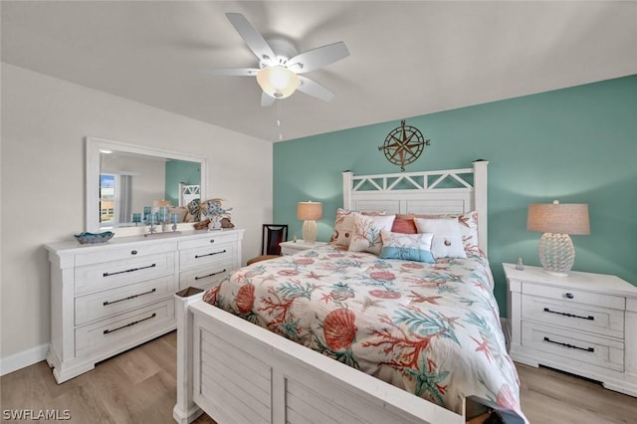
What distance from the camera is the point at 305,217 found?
3332 millimetres

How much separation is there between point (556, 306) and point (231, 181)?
3.82m

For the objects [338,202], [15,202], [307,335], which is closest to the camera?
[307,335]

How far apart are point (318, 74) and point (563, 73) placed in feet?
6.64

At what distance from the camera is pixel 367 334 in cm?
96

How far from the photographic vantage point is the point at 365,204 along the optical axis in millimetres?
3207

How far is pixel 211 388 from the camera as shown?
4.53 ft

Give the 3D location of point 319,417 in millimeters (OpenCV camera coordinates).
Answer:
(6, 831, 960)

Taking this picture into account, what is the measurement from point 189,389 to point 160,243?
1.44 m

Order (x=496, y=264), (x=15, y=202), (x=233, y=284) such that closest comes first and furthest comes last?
1. (x=233, y=284)
2. (x=15, y=202)
3. (x=496, y=264)

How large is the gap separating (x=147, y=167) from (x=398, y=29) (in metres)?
2.79

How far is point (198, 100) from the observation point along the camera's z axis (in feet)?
8.27

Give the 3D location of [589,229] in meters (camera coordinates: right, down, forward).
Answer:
(2.31, 0.15, 2.02)

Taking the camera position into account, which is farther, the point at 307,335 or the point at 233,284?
the point at 233,284

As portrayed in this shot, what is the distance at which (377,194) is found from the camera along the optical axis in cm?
312

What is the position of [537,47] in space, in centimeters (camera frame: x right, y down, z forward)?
(153, -115, 165)

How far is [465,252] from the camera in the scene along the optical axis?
2.18 metres

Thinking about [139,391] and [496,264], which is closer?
[139,391]

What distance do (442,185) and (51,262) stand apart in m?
3.89

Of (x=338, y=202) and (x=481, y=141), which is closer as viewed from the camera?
(x=481, y=141)

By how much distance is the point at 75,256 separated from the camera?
6.08 feet

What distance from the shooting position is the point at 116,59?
5.93ft

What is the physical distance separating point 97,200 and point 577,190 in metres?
4.52
